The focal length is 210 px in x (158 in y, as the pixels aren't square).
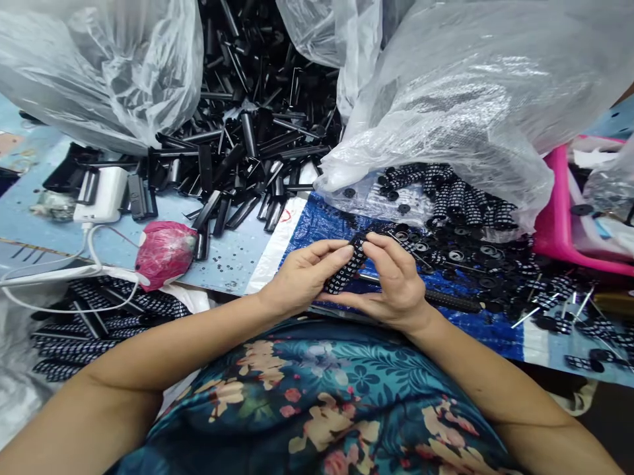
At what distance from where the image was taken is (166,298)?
1.370ft

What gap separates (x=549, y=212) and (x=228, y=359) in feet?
1.800

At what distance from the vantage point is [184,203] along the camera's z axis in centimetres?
39.8

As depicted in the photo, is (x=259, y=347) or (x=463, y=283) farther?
(x=463, y=283)

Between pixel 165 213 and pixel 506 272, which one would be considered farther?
pixel 165 213

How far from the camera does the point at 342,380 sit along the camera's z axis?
0.216 meters

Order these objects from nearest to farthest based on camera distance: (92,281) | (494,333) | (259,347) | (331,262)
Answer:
1. (331,262)
2. (259,347)
3. (494,333)
4. (92,281)

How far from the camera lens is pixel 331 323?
32.6 centimetres

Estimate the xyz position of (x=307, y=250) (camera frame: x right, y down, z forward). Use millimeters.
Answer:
(-11, 20, 238)

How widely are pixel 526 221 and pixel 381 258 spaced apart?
273 millimetres

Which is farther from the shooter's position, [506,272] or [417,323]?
[506,272]

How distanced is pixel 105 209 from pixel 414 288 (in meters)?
0.527

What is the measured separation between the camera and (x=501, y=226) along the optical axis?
0.364 meters

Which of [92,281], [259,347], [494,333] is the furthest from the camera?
[92,281]

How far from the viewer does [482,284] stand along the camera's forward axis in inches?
14.05

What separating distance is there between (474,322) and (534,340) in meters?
0.094

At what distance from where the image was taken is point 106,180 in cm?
38.2

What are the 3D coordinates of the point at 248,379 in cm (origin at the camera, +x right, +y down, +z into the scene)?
(-6.9, 18.9, 20.5)

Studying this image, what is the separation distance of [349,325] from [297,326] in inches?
3.23

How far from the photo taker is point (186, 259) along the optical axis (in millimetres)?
332

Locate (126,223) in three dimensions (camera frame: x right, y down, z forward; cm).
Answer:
(-36.3, -3.6, 38.3)

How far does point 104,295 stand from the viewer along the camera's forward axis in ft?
1.291

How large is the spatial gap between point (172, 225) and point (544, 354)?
65.1 cm
